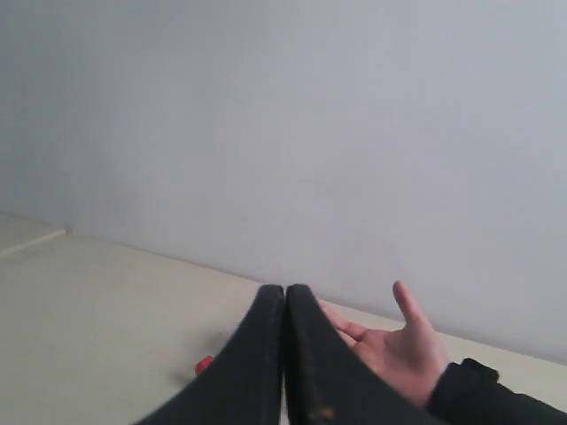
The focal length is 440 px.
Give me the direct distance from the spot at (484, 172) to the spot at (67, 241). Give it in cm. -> My estimate is 91.1 centimetres.
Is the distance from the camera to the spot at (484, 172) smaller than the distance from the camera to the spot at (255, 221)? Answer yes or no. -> Yes.
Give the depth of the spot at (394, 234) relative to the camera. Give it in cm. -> Maybe 74.2 centimetres.
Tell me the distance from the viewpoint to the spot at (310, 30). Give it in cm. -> That's 70.5 centimetres.
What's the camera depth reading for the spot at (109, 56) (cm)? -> Approximately 89.6 centimetres.
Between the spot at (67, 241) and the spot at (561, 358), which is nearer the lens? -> The spot at (561, 358) is closest.
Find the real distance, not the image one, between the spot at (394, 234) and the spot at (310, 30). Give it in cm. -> approx 36.4 centimetres
